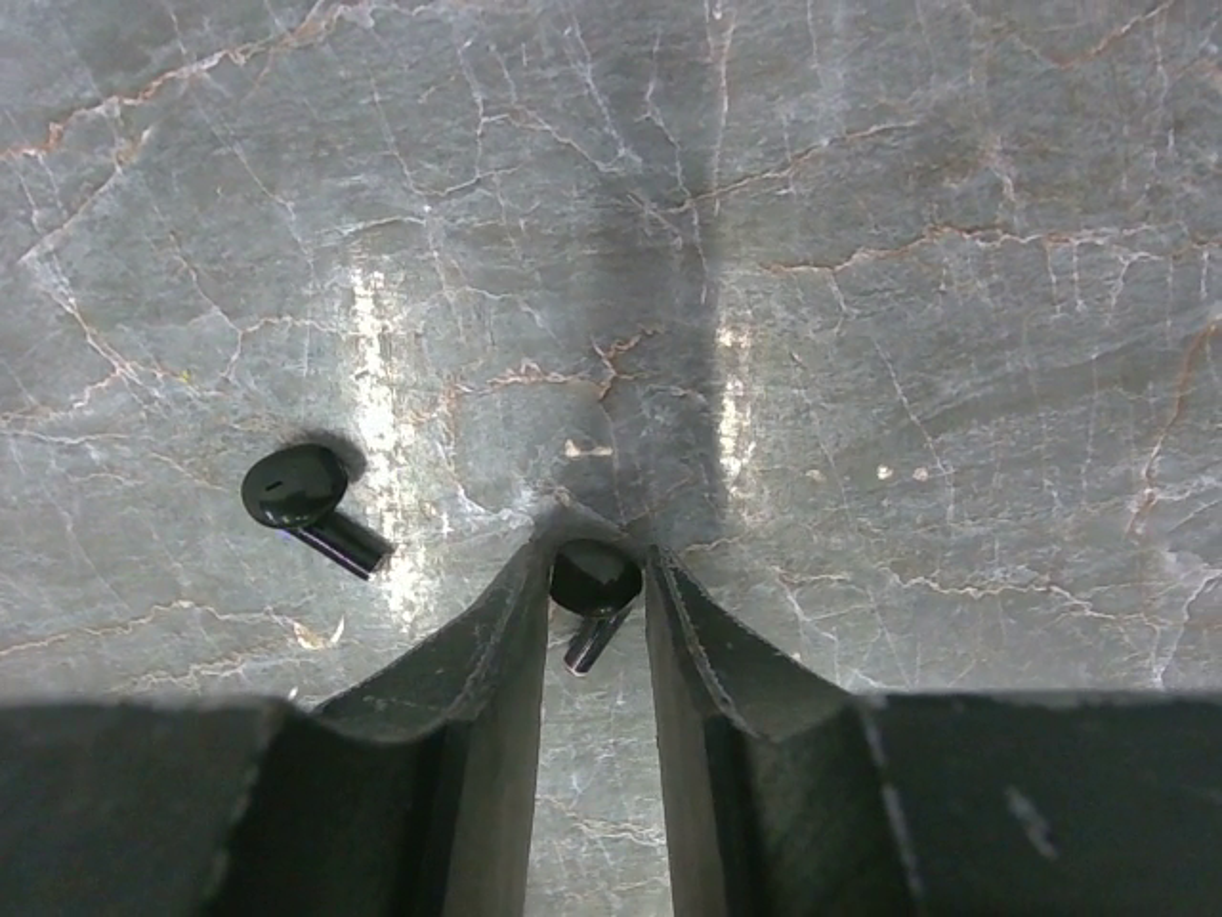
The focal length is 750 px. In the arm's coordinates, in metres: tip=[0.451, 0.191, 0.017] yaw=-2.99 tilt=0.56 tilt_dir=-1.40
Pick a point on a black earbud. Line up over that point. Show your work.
Black earbud: pixel (294, 488)
Where the gripper would land: (597, 564)
Error right in the image: about -0.056 m
Error up in the image: about 0.018 m
Image right, in the arm's axes = (cos(yaw), sin(yaw)) = (cos(-2.99), sin(-2.99)) = (-0.989, -0.151)
Image up, in the arm's axes = (-sin(yaw), cos(yaw)) = (0.151, -0.989)
Move = error right * image right + error up * image up = -0.056 * (-0.989, -0.151) + 0.018 * (0.151, -0.989) = (0.058, -0.009) m
New position = tip + move = (0.451, 0.191) + (0.058, -0.009) = (0.509, 0.182) m
Length of the move = sqrt(0.058^2 + (-0.009)^2) = 0.059 m
Lined up before moving (within 0.02 m)? 0.059 >= 0.02, so no
